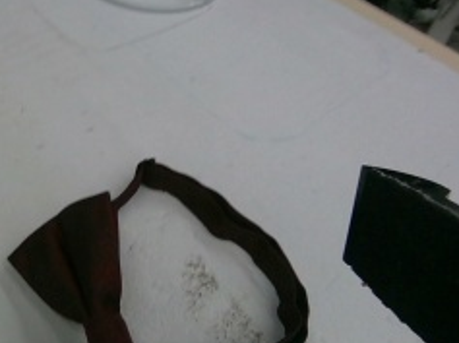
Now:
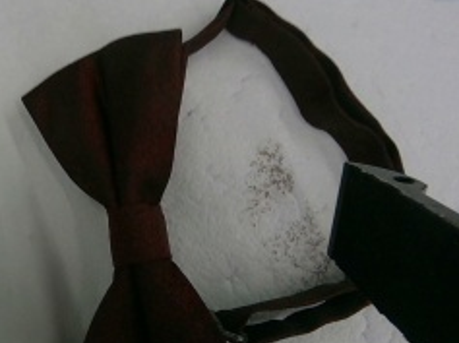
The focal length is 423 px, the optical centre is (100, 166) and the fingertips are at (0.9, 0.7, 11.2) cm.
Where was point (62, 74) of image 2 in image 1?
[35, 236]
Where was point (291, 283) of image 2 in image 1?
out of view
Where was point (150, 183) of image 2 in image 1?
[108, 295]
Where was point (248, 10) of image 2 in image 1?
[154, 170]
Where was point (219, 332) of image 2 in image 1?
out of view
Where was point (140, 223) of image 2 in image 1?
[107, 325]
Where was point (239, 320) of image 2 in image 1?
out of view
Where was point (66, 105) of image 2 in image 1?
[40, 256]
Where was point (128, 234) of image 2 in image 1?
[100, 335]
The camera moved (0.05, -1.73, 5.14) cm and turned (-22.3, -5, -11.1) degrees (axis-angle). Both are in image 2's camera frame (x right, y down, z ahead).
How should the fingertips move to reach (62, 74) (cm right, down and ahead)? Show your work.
Same point in image 1: (35, 236)
Lens distortion: small, but the point shifts too little to triangulate reliably
Estimated depth ≈ 13.4 cm
Right of the camera = (x − centre x) × depth / focal length = (62 − 100) × 13.4 / 423 = -1.2 cm
Down from the camera = (y − centre y) × depth / focal length = (74 − 166) × 13.4 / 423 = -2.9 cm
From the fingertips = (right, down, depth) − fingertips = (-1.2, -2.9, 13.4) − (0.9, 0.7, 11.2) = (-2.1, -3.6, 2.2) cm
Between the fingers? no
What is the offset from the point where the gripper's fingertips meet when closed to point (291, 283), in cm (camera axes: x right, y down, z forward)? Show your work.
Same point in image 1: out of view, so can't triangulate
Estimated depth ≈ 14.2 cm
Right of the camera = (x − centre x) × depth / focal length = (291 − 100) × 14.2 / 423 = 6.4 cm
Down from the camera = (y − centre y) × depth / focal length = (283 − 166) × 14.2 / 423 = 3.9 cm
From the fingertips = (right, down, depth) − fingertips = (6.4, 3.9, 14.2) − (0.9, 0.7, 11.2) = (5.5, 3.2, 3.0) cm
Between the fingers? no
